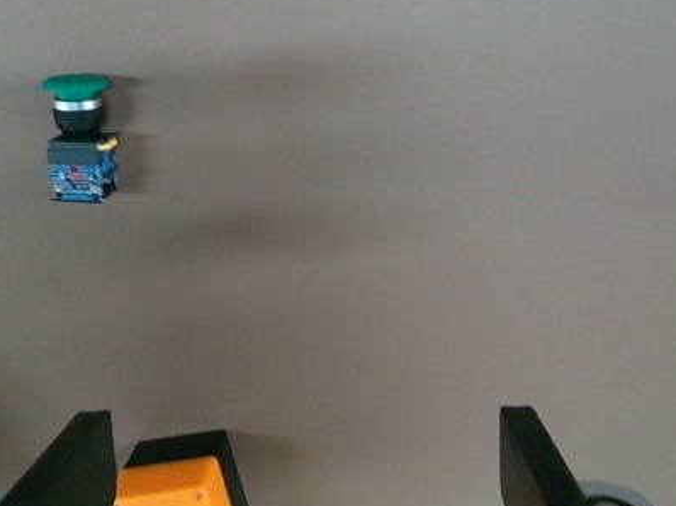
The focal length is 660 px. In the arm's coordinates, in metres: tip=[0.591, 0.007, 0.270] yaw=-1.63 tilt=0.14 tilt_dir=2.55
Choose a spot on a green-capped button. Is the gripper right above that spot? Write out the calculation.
Green-capped button: at (65, 85)
Spot straight below the gripper: (358, 174)
Error right in the picture ≈ -0.175 m
Error up in the picture ≈ 0.063 m
Picture right, in the arm's axes = (cos(yaw), sin(yaw)) = (cos(-1.63), sin(-1.63)) = (-0.059, -0.998)
Picture up, in the arm's axes = (-sin(yaw), cos(yaw)) = (0.998, -0.059)
Move = error right × picture right + error up × picture up = -0.175 × (-0.059, -0.998) + 0.063 × (0.998, -0.059) = (0.073, 0.171) m
New position = tip + move = (0.591, 0.007) + (0.073, 0.171) = (0.664, 0.178) m
Distance to move = √(0.073² + 0.171²) = 0.186 m
Lined up (within 0.02 m)? 0.186 ≥ 0.02, so no
